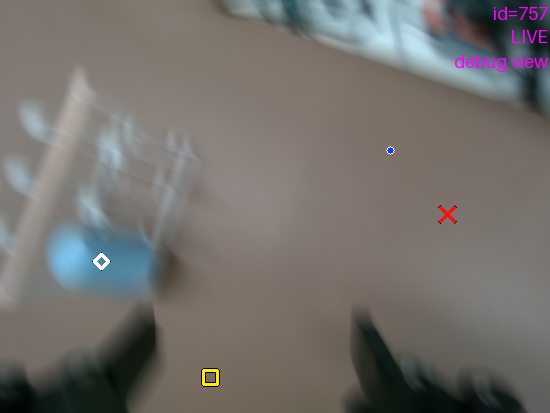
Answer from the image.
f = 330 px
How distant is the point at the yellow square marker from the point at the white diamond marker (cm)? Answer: 23.6 cm.
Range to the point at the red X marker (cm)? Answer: 45.5 cm.
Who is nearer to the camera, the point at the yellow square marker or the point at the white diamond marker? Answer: The point at the white diamond marker.
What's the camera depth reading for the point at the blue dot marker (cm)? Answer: 47.4 cm.
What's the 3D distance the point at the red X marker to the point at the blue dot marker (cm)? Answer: 11.8 cm.
